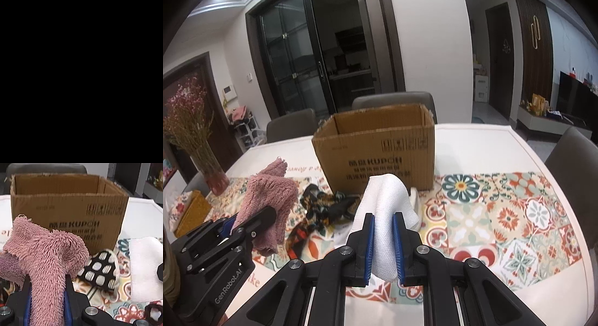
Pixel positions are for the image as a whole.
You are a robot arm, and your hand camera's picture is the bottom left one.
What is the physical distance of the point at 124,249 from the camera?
0.43m

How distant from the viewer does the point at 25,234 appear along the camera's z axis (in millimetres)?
123

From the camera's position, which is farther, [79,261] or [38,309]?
[79,261]

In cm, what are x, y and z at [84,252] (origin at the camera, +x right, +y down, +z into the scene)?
(0.2, 0.6, 12.4)

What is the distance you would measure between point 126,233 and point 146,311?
269 millimetres

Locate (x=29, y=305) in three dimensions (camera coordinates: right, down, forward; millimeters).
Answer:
(-27, 32, 81)

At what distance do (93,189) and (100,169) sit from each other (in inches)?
44.66

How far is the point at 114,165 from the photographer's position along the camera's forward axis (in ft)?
11.14

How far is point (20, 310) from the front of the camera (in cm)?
7.4

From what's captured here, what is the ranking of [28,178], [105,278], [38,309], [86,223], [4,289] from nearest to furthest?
1. [38,309]
2. [4,289]
3. [105,278]
4. [86,223]
5. [28,178]

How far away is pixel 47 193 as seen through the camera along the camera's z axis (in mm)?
406

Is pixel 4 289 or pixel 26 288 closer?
pixel 26 288

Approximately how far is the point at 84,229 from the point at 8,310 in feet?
0.91

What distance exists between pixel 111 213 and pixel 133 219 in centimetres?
27.8

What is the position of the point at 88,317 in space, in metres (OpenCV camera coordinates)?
(0.004, 0.035, 0.075)

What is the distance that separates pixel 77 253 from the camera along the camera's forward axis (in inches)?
4.60

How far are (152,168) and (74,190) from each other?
8.163ft

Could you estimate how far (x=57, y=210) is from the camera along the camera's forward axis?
289mm

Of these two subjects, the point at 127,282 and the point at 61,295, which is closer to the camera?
the point at 61,295

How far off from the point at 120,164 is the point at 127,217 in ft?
10.41

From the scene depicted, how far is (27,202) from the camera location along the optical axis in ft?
0.86

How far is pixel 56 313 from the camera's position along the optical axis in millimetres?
86

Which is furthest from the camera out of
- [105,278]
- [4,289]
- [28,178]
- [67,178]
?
[67,178]
